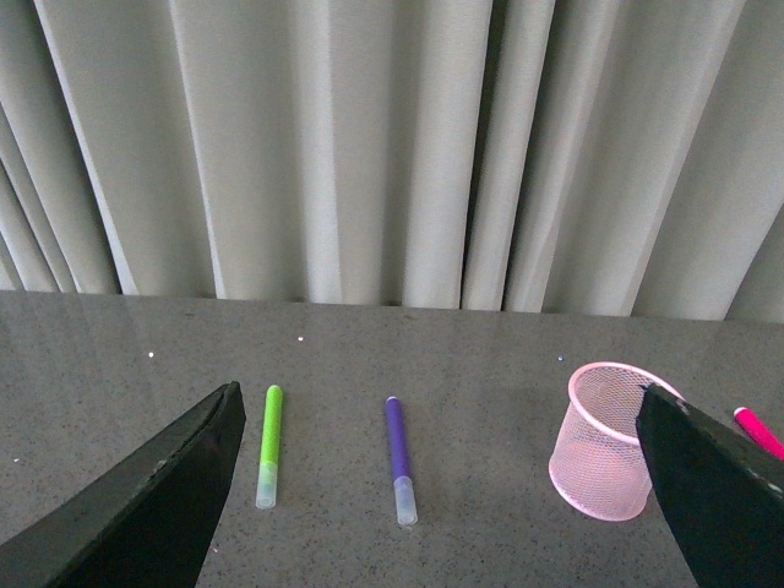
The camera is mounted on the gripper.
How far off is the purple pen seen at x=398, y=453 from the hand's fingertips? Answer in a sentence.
The distance from the fingertips to the purple pen seen at x=398, y=453 is 35.0 cm.
